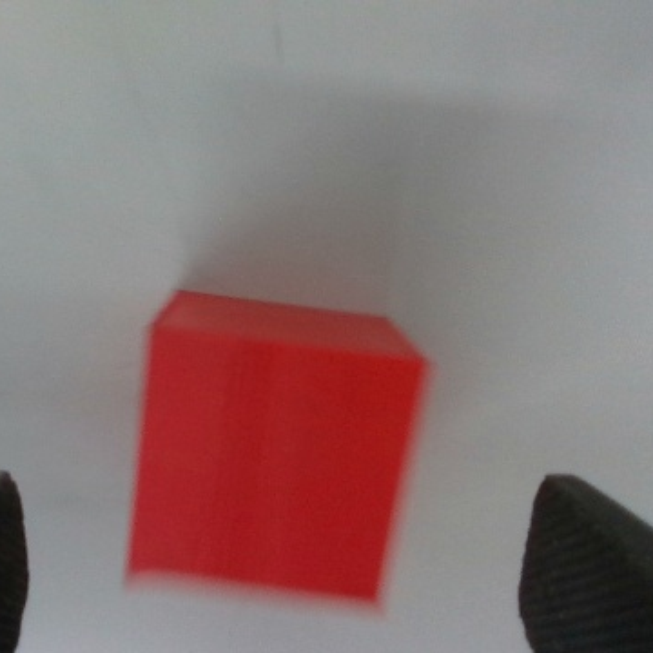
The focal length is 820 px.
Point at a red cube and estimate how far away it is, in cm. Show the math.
Location: (285, 381)
Edges: (144, 431), (405, 460)
Span in pixels = √((405 − 144)² + (460 − 431)²) = 263 px
Actual span ≈ 4.6 cm
Distance = focal length × actual span ÷ span in pixels = 820 × 4.6 ÷ 263 = 14.3 cm
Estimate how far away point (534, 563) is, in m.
0.116
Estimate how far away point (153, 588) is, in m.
0.191
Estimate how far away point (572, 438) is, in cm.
18.2
